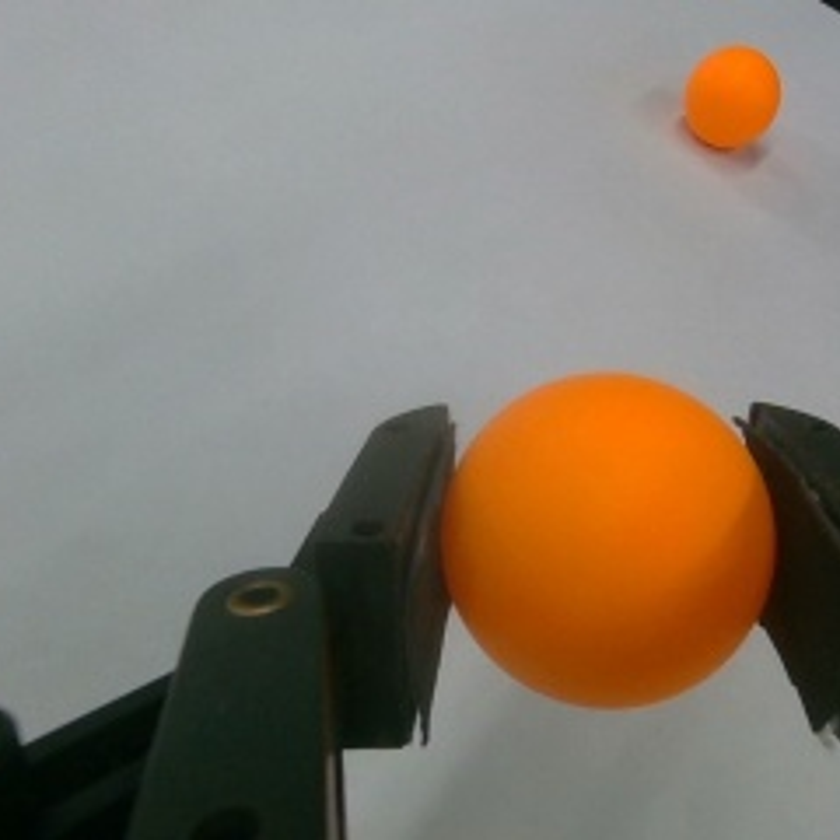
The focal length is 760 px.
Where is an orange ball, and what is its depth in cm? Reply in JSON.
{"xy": [610, 547], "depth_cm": 6.7}
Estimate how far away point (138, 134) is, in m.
0.248
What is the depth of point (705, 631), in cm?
7.5
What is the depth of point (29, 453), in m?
0.180
